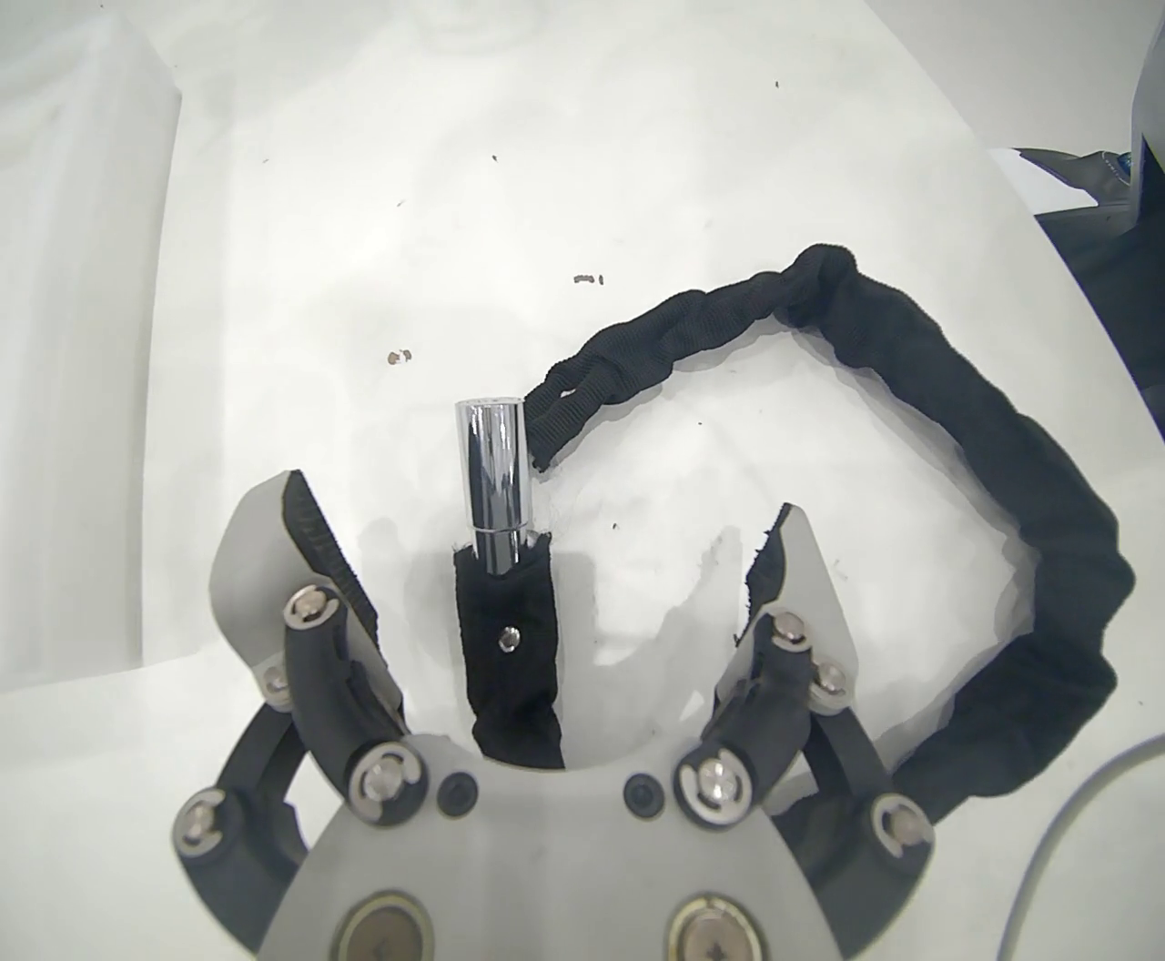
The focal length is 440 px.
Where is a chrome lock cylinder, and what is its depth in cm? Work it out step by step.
Location: (491, 459)
Endpoints: (489, 399), (507, 572)
Size in pixels = sqrt((507 - 489)^2 + (572 - 399)^2) = 174 px
True size: about 4.7 cm
Depth = focal length * true size / size in pixels = 440 * 4.7 / 174 = 11.9 cm
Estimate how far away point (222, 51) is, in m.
0.220
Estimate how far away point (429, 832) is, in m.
0.054
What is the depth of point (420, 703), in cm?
13.7
